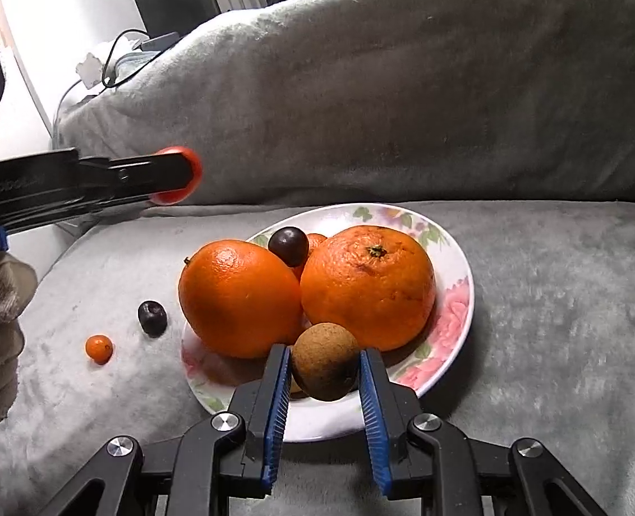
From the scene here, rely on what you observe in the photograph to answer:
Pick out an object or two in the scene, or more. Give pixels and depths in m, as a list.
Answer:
- flowered plate (453,308): 0.169 m
- cushioned backrest (403,100): 0.247 m
- grey blanket-covered seat (599,341): 0.143 m
- brown rough-skinned fruit (324,360): 0.109 m
- dark round fruit (152,316): 0.254 m
- tiny orange fruit (99,348): 0.249 m

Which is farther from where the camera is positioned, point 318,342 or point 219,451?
point 318,342

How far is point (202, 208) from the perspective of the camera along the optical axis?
0.414 meters

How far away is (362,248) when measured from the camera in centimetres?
17.1

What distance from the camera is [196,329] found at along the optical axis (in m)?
0.183

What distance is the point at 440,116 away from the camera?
9.73 inches

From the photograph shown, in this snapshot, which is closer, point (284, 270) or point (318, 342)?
point (318, 342)

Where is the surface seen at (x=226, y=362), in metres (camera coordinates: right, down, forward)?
(-0.055, 0.062, 0.196)

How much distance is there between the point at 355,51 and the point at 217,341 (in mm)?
227

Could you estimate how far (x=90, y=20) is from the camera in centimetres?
44.7

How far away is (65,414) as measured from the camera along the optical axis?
0.695 feet

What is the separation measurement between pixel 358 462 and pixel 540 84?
0.277 metres

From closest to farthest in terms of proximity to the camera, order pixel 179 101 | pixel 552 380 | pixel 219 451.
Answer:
pixel 219 451, pixel 552 380, pixel 179 101

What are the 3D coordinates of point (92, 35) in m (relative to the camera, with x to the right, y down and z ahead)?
(-0.441, -0.440, 0.463)

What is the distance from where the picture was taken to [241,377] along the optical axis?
18.7cm

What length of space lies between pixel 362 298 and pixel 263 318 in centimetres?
5.3

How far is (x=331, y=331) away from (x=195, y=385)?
3.97 inches

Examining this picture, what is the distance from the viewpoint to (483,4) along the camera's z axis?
0.573 ft
